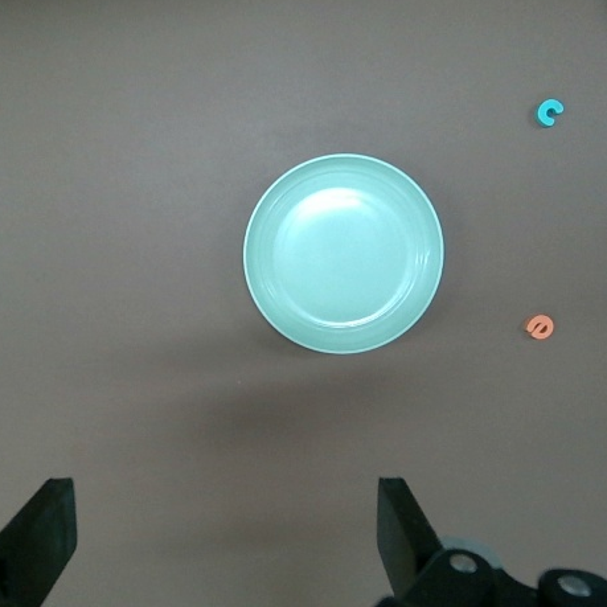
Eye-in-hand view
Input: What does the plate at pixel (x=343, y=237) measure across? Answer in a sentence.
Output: The plate at pixel (x=343, y=237) is roughly 19.6 cm across.
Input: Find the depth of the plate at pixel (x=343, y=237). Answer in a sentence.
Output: From the viewpoint of this photo, the plate at pixel (x=343, y=237) is 52.3 cm away.
